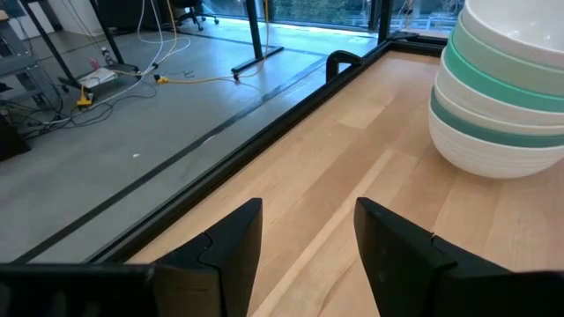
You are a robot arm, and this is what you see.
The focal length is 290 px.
distance from fingertips to the pale mint green bowl @ column 523, row 98: 0.254 meters.
the top white bowl @ column 517, row 25 offset above or below gripper aim (wrist camera): Up: 0.087 meters.
end effector tip to the teal bowl @ column 496, row 136 distance: 0.269 meters.
the top white bowl @ column 517, row 25 distance to camera: 0.292 meters.
lateral move to align with the top white bowl @ column 517, row 25: Right: 0.230 meters.
